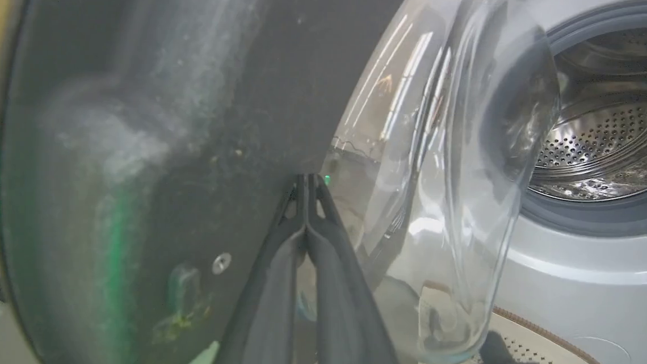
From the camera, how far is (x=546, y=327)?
1.806 ft

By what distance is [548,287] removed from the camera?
1.667 feet

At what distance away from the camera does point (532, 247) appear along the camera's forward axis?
0.503m

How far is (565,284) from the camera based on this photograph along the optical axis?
49.2 centimetres

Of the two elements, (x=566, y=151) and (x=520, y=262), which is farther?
(x=566, y=151)

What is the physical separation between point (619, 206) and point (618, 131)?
29.5 centimetres

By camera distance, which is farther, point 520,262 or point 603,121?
point 603,121

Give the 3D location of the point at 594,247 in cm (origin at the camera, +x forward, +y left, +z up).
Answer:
(45.9, -44.5, -10.8)

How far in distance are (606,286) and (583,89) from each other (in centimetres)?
44.7

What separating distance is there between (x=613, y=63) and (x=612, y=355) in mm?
585

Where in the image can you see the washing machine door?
[150, 110]

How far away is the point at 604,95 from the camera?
2.018 feet

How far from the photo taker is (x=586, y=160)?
2.196 feet

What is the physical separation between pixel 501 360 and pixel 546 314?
0.153 meters

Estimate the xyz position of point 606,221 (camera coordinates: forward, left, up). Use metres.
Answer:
(0.435, -0.445, -0.063)

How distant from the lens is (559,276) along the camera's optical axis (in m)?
0.490

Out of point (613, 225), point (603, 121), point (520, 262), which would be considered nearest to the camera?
point (613, 225)

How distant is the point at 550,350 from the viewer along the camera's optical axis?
0.499 metres
